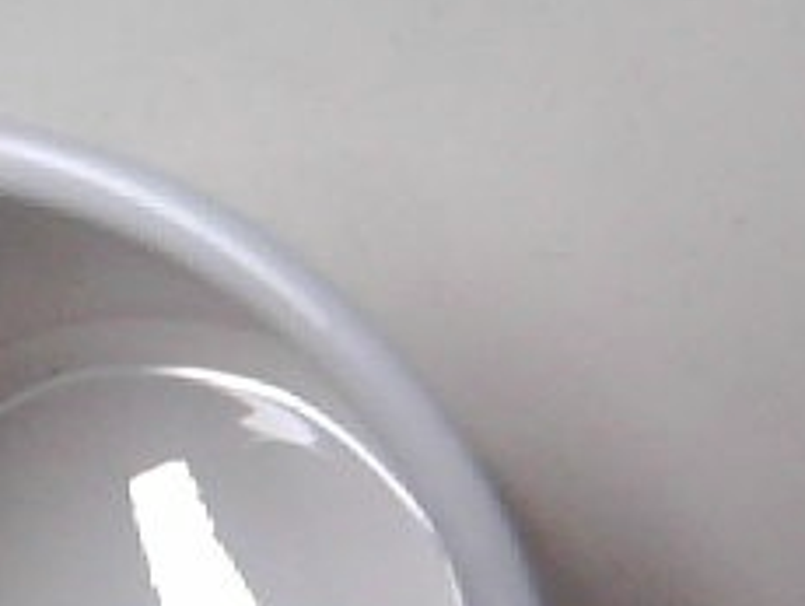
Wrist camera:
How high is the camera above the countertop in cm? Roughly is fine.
~21cm

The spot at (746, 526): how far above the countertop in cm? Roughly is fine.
~0cm

